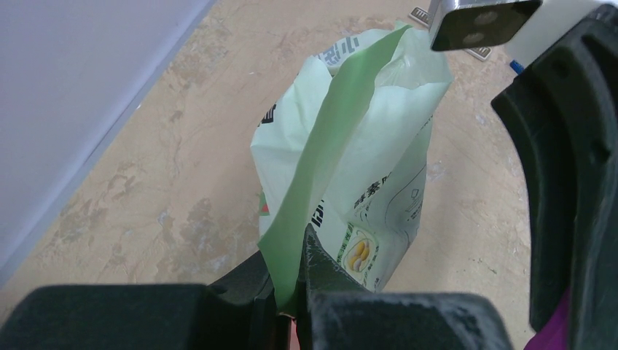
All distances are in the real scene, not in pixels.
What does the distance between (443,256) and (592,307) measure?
27.7cm

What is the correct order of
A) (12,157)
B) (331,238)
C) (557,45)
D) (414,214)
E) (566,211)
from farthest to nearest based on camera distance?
(12,157) > (414,214) > (331,238) > (566,211) > (557,45)

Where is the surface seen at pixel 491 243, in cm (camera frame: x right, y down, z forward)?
(21.7, 7.9, 37.9)

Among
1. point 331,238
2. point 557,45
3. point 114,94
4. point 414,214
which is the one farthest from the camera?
point 114,94

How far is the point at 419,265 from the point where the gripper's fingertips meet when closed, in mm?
274

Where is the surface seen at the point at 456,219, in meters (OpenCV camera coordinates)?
(0.180, 0.052, 0.393)

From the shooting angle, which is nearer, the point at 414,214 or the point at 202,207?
the point at 414,214

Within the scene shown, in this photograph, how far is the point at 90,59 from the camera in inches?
16.98

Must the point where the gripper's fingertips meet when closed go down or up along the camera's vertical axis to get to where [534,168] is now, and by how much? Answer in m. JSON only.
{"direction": "up", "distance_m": 0.030}

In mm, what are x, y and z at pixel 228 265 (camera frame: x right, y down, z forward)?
(-105, 107, 385)

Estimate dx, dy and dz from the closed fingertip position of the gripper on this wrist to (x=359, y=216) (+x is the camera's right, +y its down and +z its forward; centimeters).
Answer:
(3.8, 0.0, 5.8)

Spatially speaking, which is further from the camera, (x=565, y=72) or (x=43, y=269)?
(x=43, y=269)

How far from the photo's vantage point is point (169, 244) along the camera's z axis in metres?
0.399

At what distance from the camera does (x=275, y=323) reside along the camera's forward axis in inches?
2.91

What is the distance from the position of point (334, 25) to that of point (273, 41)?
109 mm

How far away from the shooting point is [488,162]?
0.421 metres

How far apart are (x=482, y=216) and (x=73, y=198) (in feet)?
1.810

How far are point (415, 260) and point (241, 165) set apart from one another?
260 millimetres

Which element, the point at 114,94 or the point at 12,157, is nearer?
the point at 12,157

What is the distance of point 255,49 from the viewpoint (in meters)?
0.523

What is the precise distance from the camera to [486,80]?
473mm

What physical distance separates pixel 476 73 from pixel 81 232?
0.612 metres

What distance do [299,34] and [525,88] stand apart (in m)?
0.455

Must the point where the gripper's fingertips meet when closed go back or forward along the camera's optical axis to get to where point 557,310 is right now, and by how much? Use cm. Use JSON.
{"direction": "back", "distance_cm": 2.1}

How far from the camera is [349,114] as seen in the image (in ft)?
0.391

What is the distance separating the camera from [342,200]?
188mm

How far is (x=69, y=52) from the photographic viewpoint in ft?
1.327
